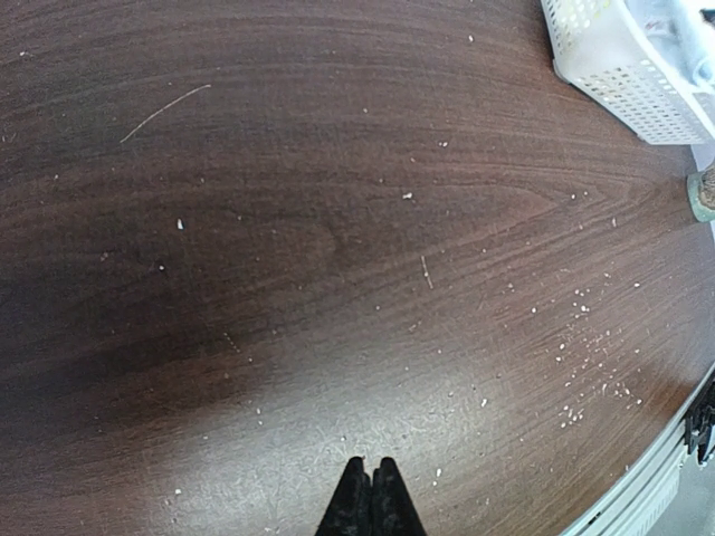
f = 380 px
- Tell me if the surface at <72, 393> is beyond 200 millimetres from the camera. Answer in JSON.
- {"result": false}
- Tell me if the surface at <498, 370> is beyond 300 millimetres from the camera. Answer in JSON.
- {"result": false}
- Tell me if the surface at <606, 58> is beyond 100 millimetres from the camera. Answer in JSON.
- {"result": true}
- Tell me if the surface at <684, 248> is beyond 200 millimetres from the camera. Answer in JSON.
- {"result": true}
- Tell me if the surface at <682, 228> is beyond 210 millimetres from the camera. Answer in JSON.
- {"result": true}
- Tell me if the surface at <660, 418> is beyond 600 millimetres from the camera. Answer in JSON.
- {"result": false}
